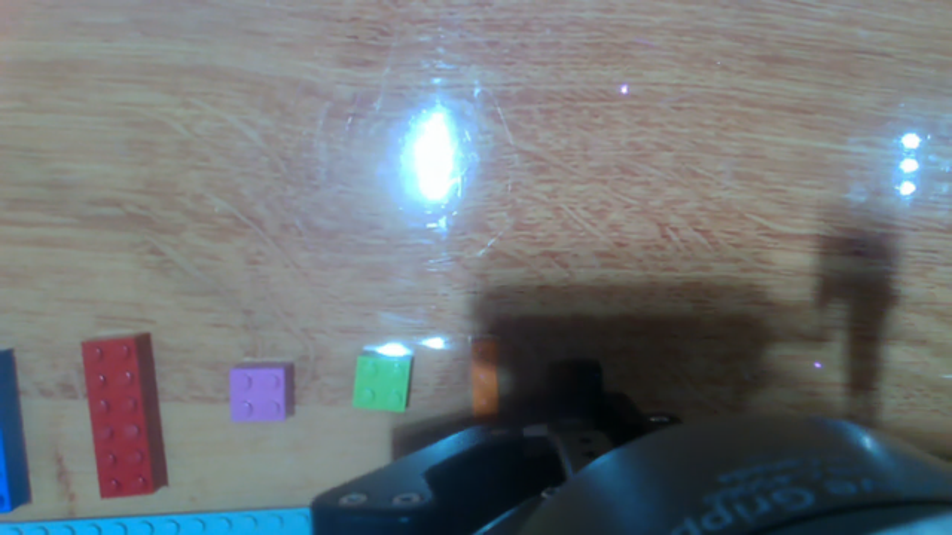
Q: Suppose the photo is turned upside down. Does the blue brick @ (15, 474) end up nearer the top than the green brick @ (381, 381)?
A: yes
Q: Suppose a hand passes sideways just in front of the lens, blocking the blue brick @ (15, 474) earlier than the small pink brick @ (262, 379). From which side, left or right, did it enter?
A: left
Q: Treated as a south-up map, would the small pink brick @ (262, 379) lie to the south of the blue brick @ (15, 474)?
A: yes
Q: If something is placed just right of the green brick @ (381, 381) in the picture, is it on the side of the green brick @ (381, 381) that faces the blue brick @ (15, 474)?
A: no
